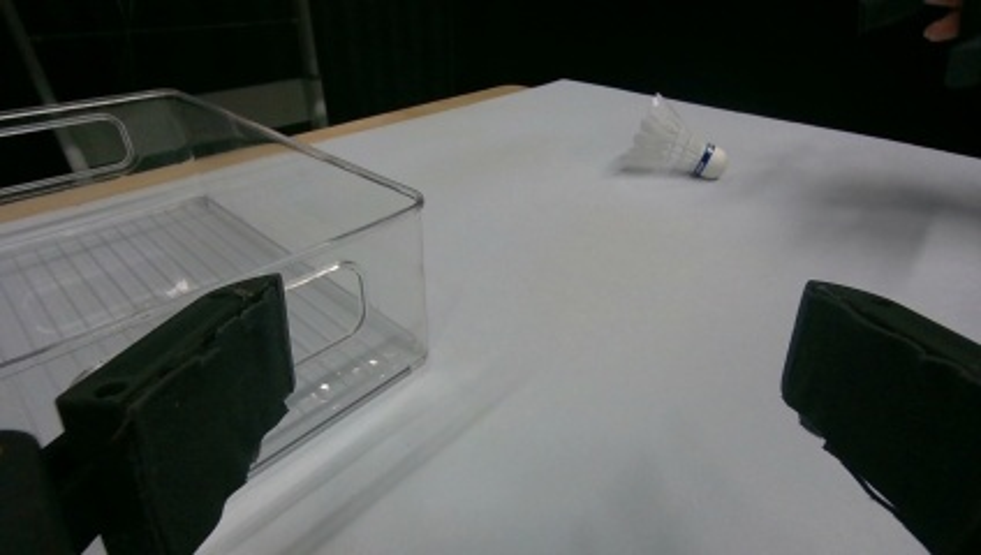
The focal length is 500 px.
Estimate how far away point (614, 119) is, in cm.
56.2
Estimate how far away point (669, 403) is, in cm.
20.8
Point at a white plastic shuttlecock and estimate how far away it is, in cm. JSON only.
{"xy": [669, 146], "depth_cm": 41.4}
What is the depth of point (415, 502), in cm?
16.8
